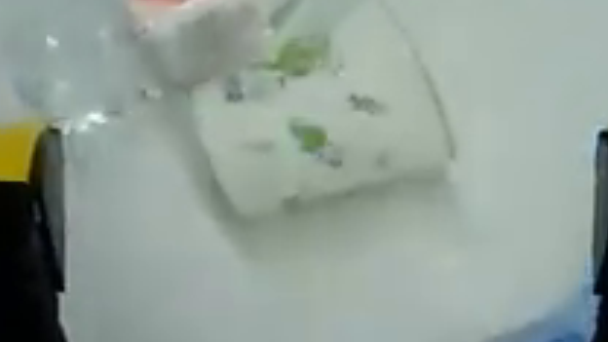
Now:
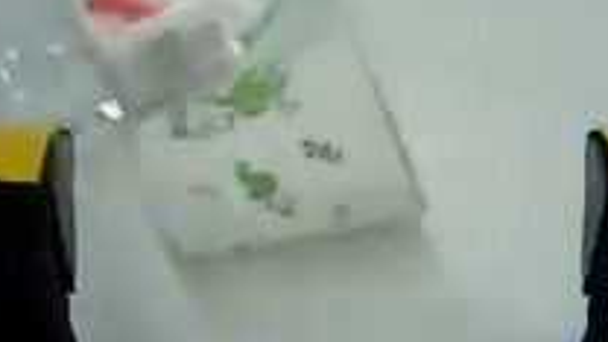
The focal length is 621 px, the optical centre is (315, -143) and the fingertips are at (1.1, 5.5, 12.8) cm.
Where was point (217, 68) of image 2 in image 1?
[250, 47]
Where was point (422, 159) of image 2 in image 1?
[455, 112]
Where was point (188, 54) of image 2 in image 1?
[225, 34]
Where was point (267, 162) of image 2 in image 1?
[317, 117]
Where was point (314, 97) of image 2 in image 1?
[356, 58]
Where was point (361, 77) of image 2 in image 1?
[399, 37]
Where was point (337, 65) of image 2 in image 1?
[377, 27]
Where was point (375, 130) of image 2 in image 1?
[414, 84]
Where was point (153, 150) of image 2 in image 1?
[208, 114]
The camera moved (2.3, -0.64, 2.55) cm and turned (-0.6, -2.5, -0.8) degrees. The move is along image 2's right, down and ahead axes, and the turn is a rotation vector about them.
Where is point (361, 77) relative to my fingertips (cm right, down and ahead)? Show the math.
In image 1: (399, 37)
Lens distortion: small
With the camera's turn undone = (399, 37) rotated by (0.6, 2.5, 0.8) degrees = (424, 33)
Disparity in x = 424 - 361 = 63 px
Pixels from centre = 424 - 315 = 109 px
Depth = (focal length · move right - pixels from centre · move ahead) / disparity = (621 · 2.3 - 109 · 2.55) / 63 = (1428.3 - 277.95) / 63 = 1150.35 / 63 = 18.3 cm
Right of the camera ≈ 1.4 cm
Down from the camera ≈ 6.8 cm
Offset = (right, down, depth) - fingertips = (1.4, 6.8, 18.3) - (1.1, 5.5, 12.8) = (0.3, 1.3, 5.5) cm
Would closing now pinch that exact spot? no
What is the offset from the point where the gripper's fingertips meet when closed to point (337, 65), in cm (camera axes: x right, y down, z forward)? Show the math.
In image 1: (377, 27)
Lens distortion: small
With the camera's turn undone = (377, 27) rotated by (0.6, 2.5, 0.8) degrees = (402, 22)
Disparity in x = 402 - 337 = 65 px
Pixels from centre = 402 - 315 = 87 px
Depth = (focal length · move right - pixels from centre · move ahead) / disparity = (621 · 2.3 - 87 · 2.55) / 65 = (1428.3 - 221.85) / 65 = 1206.45 / 65 = 18.6 cm
Right of the camera ≈ 0.7 cm
Down from the camera ≈ 6.5 cm
Offset = (right, down, depth) - fingertips = (0.7, 6.5, 18.6) - (1.1, 5.5, 12.8) = (-0.4, 1.0, 5.8) cm
Would closing now pinch that exact spot? no
